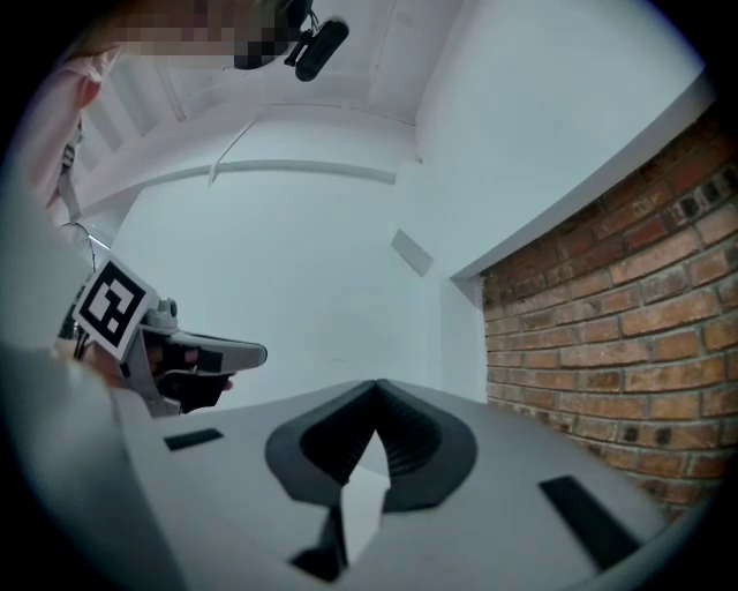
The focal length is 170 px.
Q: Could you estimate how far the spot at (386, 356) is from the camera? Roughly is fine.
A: 0.71 m
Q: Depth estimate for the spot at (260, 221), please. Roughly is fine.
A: 0.77 m
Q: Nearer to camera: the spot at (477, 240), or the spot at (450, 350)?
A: The spot at (477, 240)
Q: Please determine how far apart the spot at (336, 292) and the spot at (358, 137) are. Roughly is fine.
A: 1.17 m
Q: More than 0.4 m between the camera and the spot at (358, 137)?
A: Yes
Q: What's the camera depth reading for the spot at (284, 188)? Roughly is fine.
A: 0.85 m
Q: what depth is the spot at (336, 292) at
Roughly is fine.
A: 0.75 m
